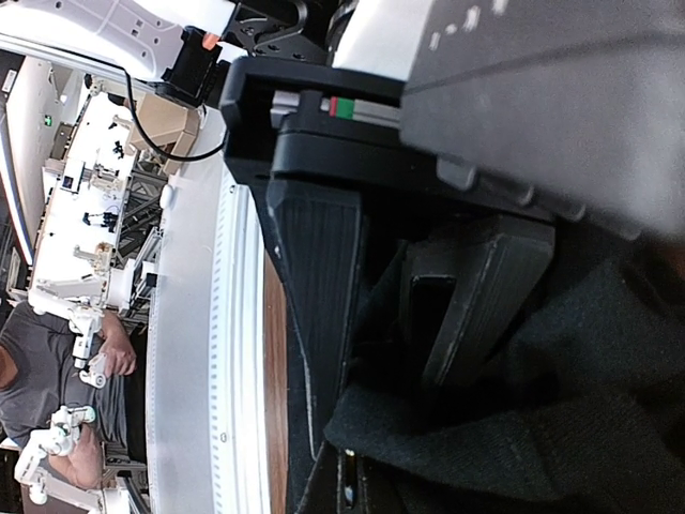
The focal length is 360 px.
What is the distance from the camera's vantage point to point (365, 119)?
0.07 meters

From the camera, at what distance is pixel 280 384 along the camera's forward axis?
26.6 cm

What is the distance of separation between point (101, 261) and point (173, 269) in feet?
10.66

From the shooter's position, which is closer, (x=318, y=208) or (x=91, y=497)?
(x=318, y=208)

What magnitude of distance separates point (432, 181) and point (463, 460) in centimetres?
5.7

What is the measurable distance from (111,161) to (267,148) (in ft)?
14.13

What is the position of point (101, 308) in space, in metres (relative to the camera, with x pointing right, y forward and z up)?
(-0.691, 0.850, -0.151)

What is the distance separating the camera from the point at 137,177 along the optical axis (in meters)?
3.49

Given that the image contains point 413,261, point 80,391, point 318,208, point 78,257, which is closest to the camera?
point 318,208

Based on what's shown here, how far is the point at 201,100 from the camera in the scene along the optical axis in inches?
14.99

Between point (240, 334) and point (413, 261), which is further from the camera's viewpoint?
point (240, 334)

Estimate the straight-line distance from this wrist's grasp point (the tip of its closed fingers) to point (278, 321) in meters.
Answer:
0.20

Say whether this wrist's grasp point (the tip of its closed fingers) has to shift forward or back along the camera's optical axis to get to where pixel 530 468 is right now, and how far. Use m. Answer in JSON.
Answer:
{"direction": "back", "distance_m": 0.038}

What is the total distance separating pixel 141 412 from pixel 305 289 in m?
1.01

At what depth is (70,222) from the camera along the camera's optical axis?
3.02 metres

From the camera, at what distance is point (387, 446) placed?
7.0 centimetres

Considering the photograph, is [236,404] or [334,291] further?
[236,404]

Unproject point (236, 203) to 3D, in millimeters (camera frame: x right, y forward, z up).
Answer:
(-129, 404, 59)

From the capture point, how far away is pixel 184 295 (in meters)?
0.51

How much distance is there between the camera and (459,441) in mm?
64

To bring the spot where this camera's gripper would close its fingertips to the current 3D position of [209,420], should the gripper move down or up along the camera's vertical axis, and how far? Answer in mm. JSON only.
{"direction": "down", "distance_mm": 129}

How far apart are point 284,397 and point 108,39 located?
0.34 metres

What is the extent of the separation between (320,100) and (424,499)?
3.54 inches

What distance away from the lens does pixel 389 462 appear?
0.230 ft

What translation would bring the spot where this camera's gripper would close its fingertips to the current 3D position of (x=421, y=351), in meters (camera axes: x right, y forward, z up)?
(0.021, 0.017, 0.024)

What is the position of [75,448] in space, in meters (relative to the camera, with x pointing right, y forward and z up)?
(-0.660, 0.621, -0.468)

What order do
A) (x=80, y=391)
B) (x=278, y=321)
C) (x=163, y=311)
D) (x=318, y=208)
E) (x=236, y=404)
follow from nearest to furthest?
(x=318, y=208), (x=278, y=321), (x=236, y=404), (x=163, y=311), (x=80, y=391)
